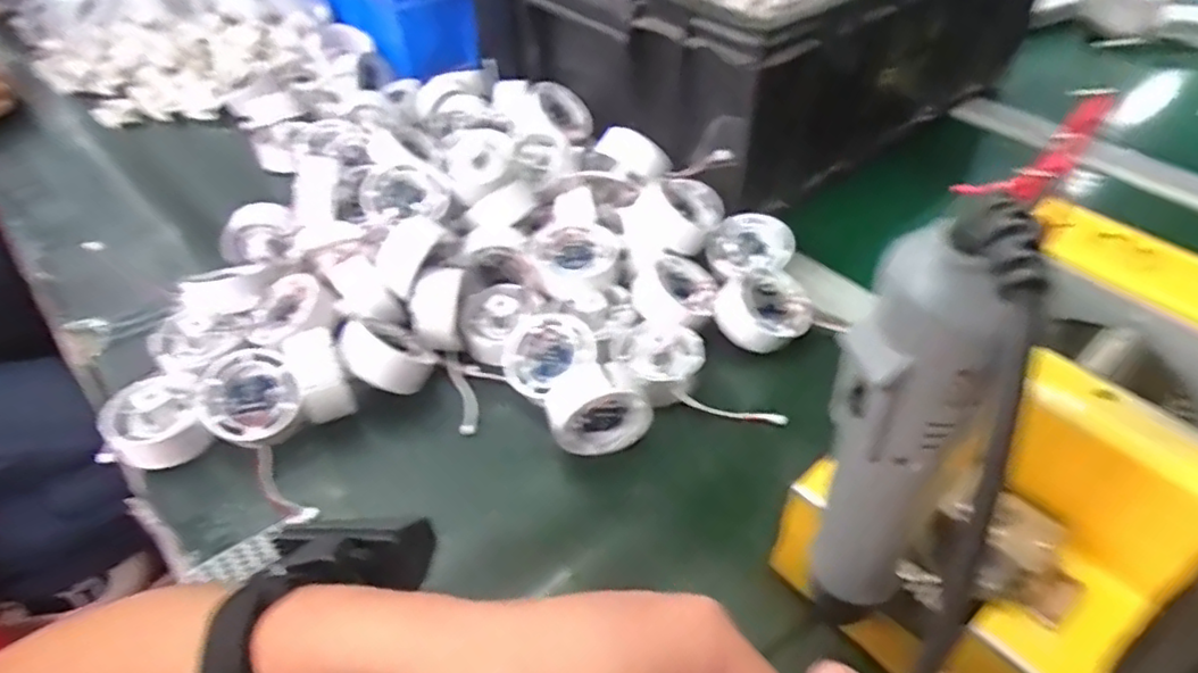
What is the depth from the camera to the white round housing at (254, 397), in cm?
42.1
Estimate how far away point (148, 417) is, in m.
0.405
